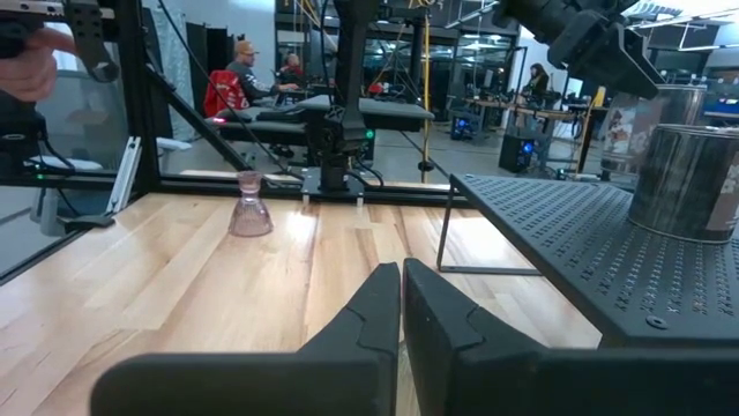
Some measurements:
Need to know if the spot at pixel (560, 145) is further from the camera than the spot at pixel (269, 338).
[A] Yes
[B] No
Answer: [A]
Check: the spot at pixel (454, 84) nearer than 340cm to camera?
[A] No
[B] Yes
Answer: [A]
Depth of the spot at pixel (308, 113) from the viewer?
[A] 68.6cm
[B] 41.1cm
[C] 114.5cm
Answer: [C]
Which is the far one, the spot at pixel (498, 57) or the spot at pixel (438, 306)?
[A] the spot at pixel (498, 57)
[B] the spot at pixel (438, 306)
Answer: [A]
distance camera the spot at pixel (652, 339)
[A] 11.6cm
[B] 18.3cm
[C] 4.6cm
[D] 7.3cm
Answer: [B]
